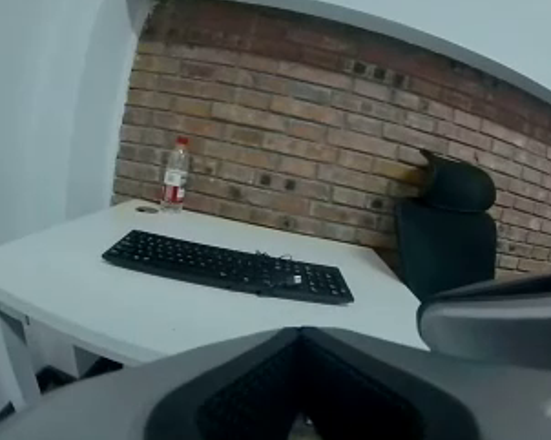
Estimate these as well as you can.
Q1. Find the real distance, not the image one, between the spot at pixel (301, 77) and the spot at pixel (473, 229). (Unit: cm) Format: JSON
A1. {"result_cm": 71.6}

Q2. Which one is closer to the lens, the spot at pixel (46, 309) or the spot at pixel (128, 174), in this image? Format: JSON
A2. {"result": "spot at pixel (46, 309)"}

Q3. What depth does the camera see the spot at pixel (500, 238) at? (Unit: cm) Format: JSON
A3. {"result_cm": 86.7}

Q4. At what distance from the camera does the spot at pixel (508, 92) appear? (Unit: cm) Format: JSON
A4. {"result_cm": 75.3}

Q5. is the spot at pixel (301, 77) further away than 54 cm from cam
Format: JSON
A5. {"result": true}

